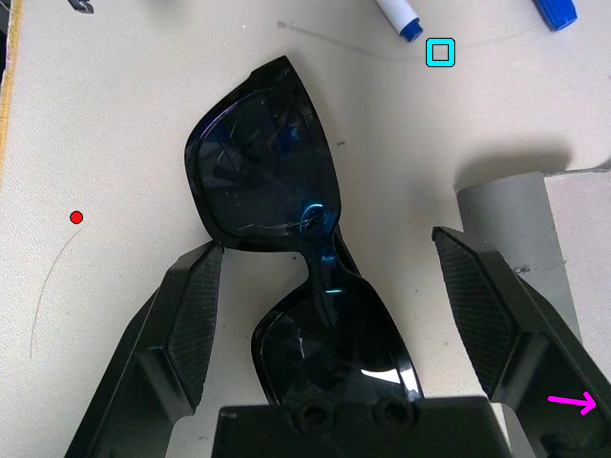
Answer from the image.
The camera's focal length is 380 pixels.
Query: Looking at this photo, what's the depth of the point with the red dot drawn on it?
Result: 13.8 cm.
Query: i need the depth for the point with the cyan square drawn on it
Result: 16.0 cm.
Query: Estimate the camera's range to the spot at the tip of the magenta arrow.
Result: 6.3 cm.
